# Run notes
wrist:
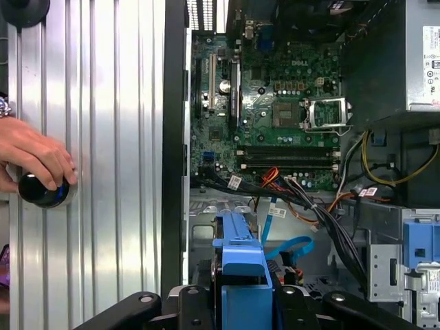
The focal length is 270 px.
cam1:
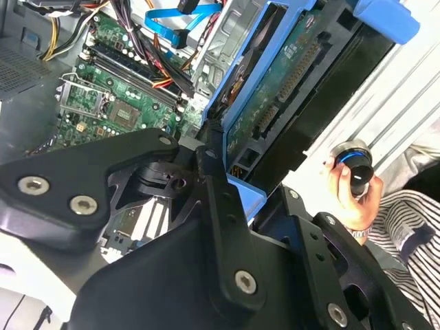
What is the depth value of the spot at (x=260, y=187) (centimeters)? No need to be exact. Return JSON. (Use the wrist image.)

{"estimate_cm": 36}

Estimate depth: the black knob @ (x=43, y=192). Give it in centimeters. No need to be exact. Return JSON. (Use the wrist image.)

{"estimate_cm": 39}

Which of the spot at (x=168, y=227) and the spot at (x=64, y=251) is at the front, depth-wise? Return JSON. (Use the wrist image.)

{"estimate": "spot at (x=168, y=227)"}

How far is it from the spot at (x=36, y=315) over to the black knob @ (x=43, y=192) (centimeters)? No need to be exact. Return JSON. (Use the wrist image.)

{"estimate_cm": 21}

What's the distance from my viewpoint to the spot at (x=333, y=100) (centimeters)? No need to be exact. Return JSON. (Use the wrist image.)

{"estimate_cm": 41}

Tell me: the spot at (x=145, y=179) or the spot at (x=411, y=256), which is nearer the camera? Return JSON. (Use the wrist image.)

{"estimate": "spot at (x=411, y=256)"}

